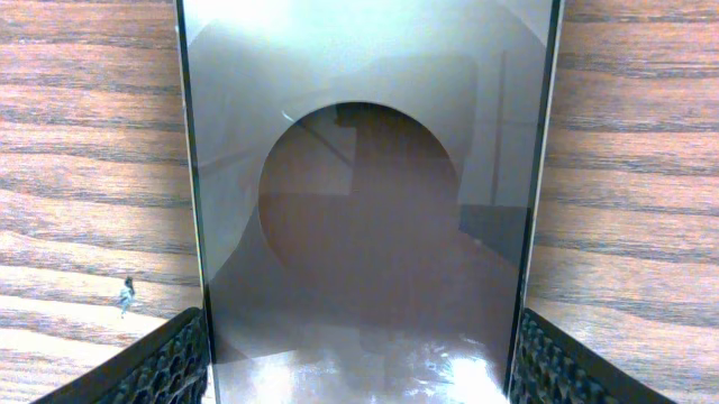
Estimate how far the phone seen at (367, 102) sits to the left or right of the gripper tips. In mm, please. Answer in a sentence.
The side offset from the fingertips to the phone seen at (367, 102) works out to 2 millimeters right.

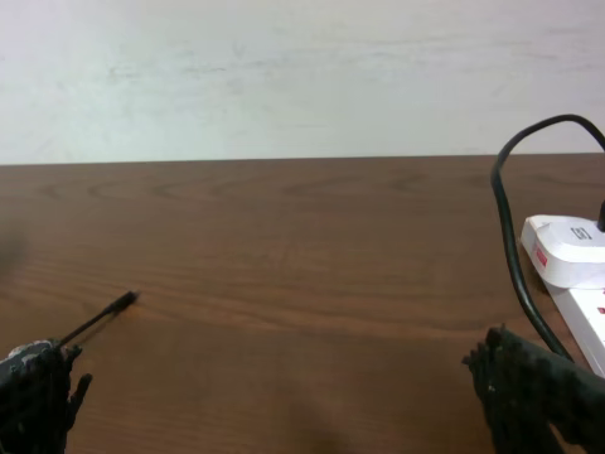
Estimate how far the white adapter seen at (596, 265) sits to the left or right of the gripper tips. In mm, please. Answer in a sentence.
The side offset from the fingertips to the white adapter seen at (596, 265) works out to 237 millimeters right.

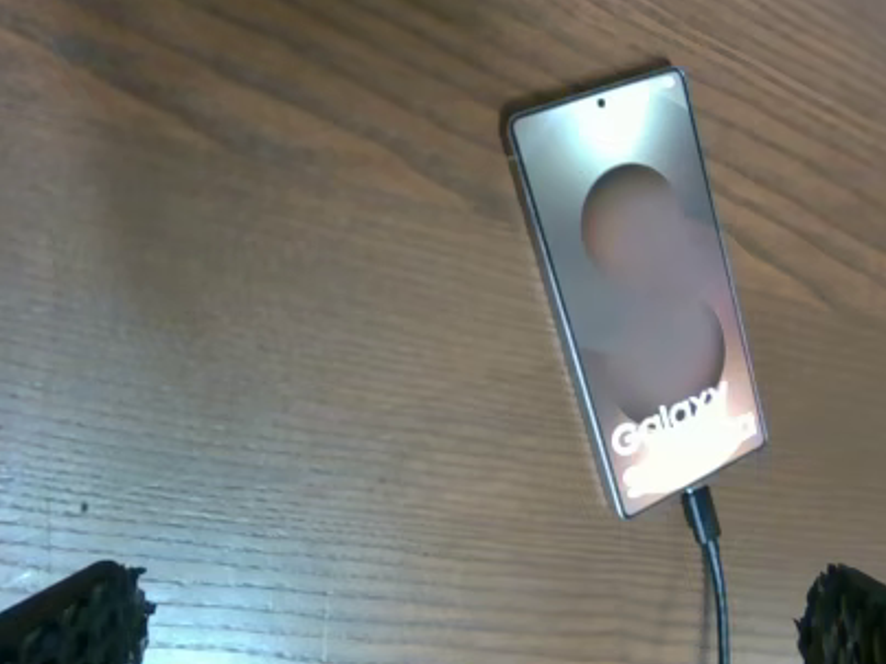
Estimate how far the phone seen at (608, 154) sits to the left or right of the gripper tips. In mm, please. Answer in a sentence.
The side offset from the fingertips to the phone seen at (608, 154) works out to 48 millimeters right.

